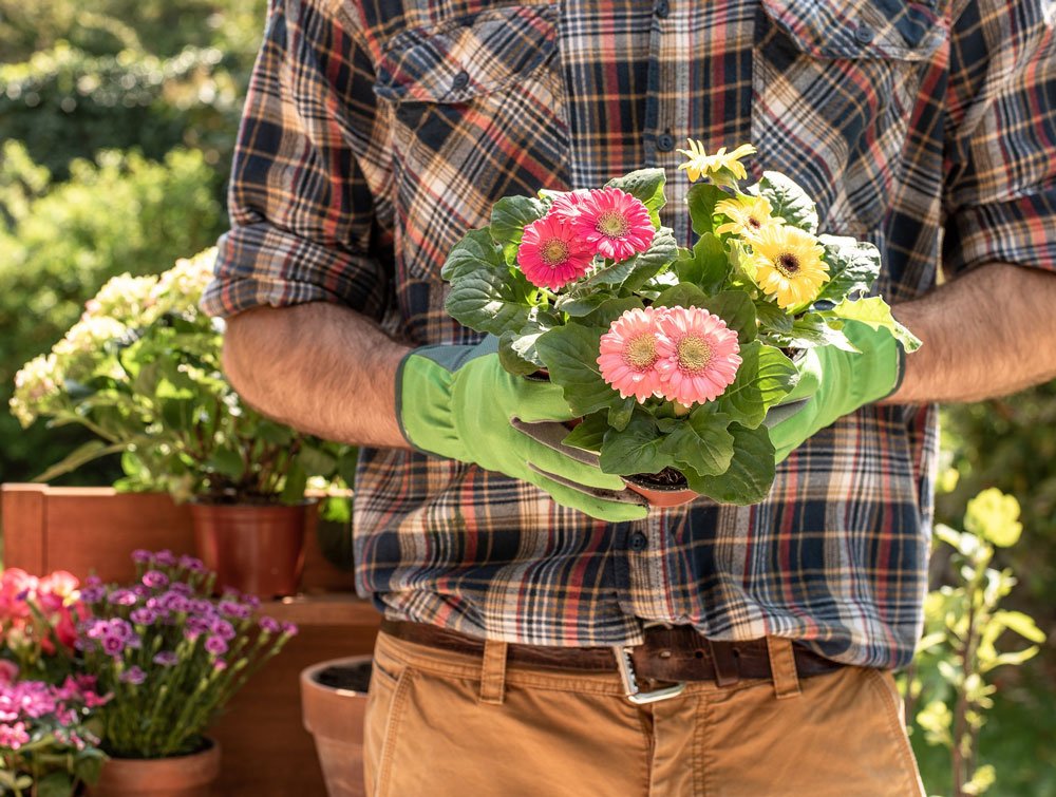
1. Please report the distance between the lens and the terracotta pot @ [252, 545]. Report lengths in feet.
6.4 feet.
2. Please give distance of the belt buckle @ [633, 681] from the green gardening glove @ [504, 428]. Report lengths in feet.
0.7 feet.
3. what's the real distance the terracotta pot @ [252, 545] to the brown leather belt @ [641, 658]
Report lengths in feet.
2.0 feet.
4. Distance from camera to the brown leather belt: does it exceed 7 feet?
No.
